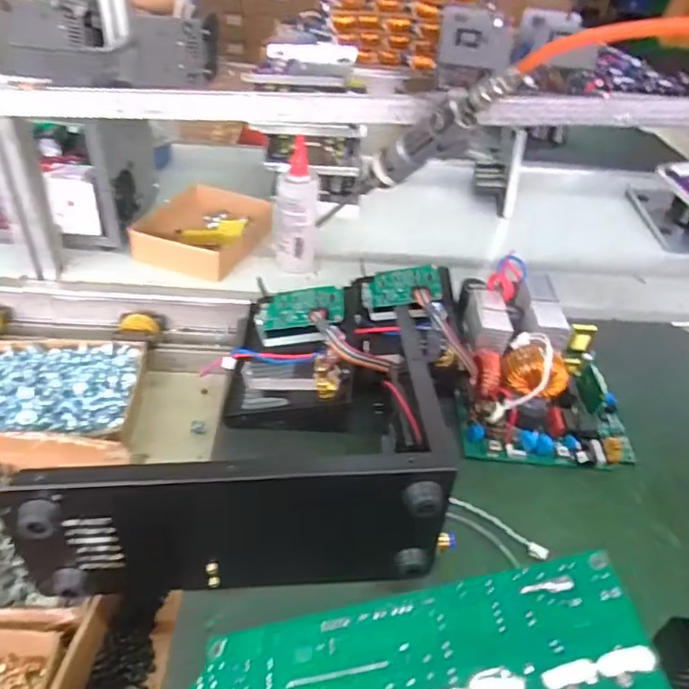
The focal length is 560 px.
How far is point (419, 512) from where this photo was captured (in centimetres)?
36.0

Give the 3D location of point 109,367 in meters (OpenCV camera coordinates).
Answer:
(-0.270, 0.027, 0.646)

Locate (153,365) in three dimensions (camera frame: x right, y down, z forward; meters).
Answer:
(-0.238, 0.026, 0.698)

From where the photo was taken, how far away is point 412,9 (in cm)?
155.7

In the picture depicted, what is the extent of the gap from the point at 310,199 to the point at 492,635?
0.563 meters

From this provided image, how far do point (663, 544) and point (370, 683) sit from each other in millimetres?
333

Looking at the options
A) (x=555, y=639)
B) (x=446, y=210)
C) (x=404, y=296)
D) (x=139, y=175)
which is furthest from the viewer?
(x=446, y=210)

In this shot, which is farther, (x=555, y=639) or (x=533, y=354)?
(x=533, y=354)

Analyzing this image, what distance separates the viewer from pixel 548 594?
282 mm

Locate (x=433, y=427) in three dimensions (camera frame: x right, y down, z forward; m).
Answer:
(0.061, 0.057, 0.387)

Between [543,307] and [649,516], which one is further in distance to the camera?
[543,307]

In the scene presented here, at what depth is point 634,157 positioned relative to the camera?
1.311 m

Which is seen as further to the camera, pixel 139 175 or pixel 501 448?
pixel 139 175

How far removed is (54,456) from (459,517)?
39.1 cm

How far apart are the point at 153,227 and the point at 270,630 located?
0.632 meters

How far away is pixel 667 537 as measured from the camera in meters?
0.487

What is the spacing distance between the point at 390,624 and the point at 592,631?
3.84 inches

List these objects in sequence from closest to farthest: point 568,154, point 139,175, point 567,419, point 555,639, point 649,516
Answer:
point 555,639
point 649,516
point 567,419
point 139,175
point 568,154

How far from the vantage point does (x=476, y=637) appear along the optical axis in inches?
10.90

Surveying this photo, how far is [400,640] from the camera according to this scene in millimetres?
285

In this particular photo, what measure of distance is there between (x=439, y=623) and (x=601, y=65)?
6.233 feet

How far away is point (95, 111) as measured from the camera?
558mm

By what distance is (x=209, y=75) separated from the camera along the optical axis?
1.416 m
